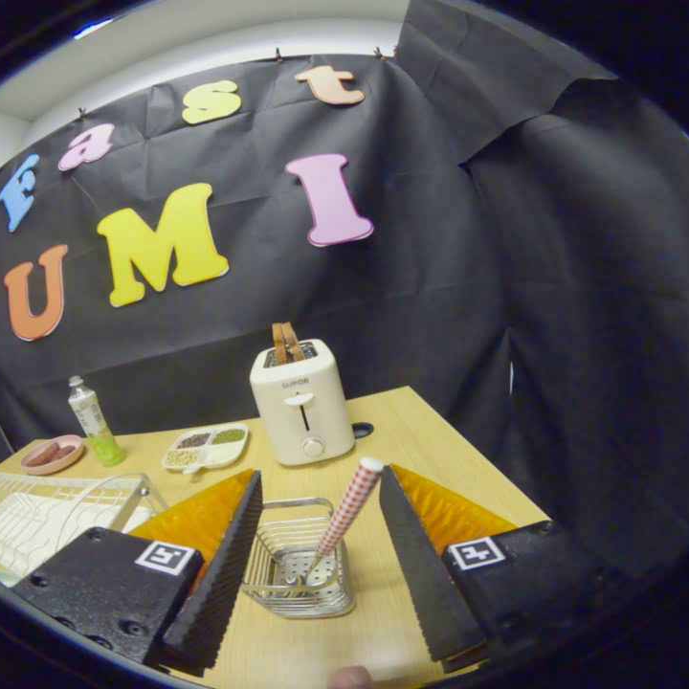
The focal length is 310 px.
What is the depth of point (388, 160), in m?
0.659
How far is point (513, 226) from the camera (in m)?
0.581
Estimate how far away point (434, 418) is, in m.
0.487
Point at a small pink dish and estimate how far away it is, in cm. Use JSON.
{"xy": [67, 441], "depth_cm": 57.1}
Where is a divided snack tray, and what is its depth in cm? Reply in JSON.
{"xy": [216, 455], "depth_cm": 47.5}
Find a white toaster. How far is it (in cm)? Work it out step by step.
Position in the image: (297, 388)
Edge pixels: (260, 413), (342, 392)
Size in pixels = sqrt((342 - 260)^2 + (413 - 392)^2) = 85 px
Actual size: about 11.6 cm
Depth = focal length * actual size / size in pixels = 310 * 11.6 / 85 = 42.3 cm
